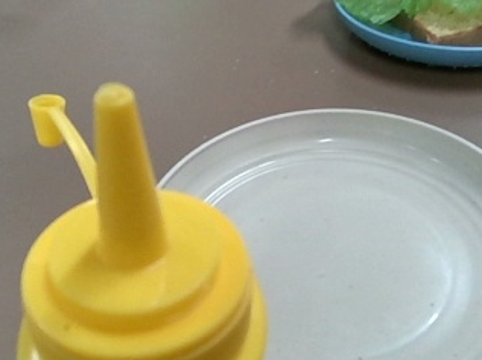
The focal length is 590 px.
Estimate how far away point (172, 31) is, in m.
0.521
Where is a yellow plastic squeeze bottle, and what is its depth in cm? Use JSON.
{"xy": [143, 334], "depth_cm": 9.3}
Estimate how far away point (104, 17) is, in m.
0.560
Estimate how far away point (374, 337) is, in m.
0.264
